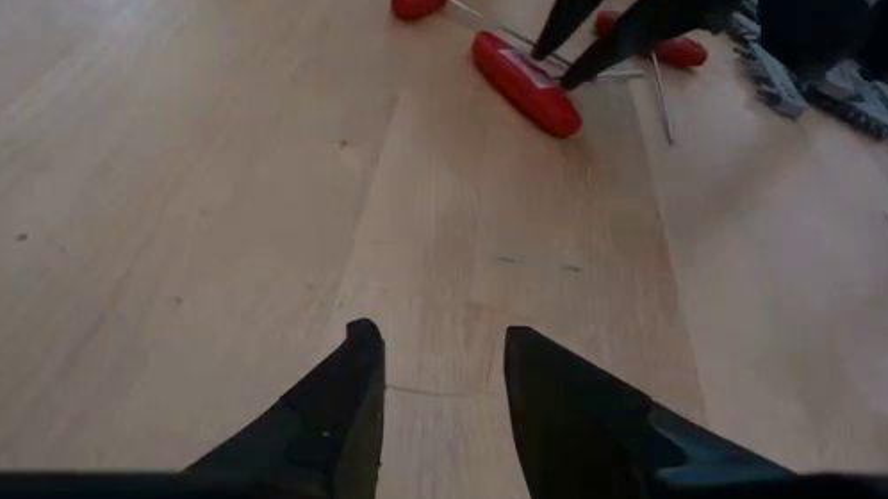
To line up with the red T-handled driver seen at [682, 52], the gripper should sidestep right.
The horizontal direction the red handle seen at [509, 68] must move in the image to reach the red T-handled driver is right.
best vertical move in the frame to get closer to the red handle: up
